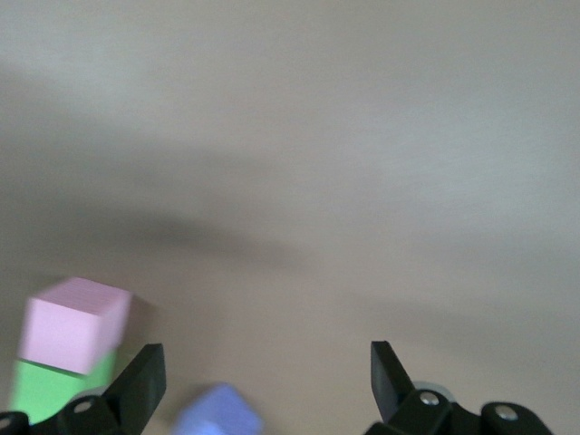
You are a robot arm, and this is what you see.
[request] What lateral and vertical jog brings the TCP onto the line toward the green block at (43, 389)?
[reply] Left: 204 mm, down: 103 mm.
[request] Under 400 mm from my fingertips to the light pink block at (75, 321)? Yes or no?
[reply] Yes.
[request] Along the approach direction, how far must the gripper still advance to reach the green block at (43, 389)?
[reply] 129 mm.
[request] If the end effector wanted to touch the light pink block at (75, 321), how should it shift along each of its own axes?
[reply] Left: 172 mm, down: 42 mm, forward: 129 mm.
